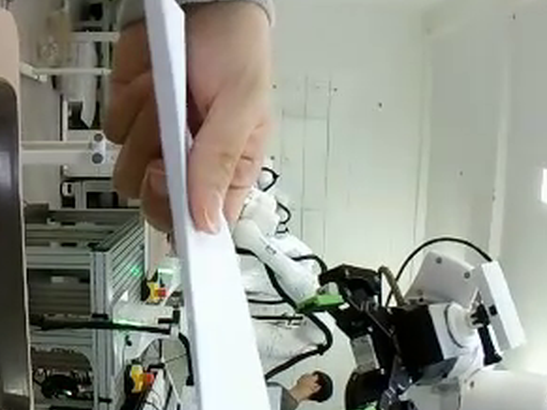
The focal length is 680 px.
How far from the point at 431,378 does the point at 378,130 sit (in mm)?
4702

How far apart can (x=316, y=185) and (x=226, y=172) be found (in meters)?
4.996

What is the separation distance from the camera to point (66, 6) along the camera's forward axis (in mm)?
3941

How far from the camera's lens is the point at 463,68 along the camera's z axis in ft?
14.718

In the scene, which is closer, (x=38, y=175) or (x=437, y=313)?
(x=437, y=313)

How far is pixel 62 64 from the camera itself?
12.368ft

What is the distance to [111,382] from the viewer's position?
2160 mm

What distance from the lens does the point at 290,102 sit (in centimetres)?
519.4

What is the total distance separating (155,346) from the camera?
99.25 inches

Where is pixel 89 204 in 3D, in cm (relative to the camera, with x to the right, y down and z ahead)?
(-105.8, -1.6, 381.2)

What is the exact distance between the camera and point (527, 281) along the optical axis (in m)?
3.470

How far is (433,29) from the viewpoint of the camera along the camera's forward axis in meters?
5.073

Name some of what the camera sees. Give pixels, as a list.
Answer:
- sheet (192,286)

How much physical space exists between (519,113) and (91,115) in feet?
8.570

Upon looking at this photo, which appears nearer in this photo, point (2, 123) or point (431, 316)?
point (431, 316)

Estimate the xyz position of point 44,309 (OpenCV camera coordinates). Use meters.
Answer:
(-0.834, 0.373, 2.348)

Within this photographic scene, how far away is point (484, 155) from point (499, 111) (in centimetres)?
33.4

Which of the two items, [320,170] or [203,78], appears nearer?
[203,78]
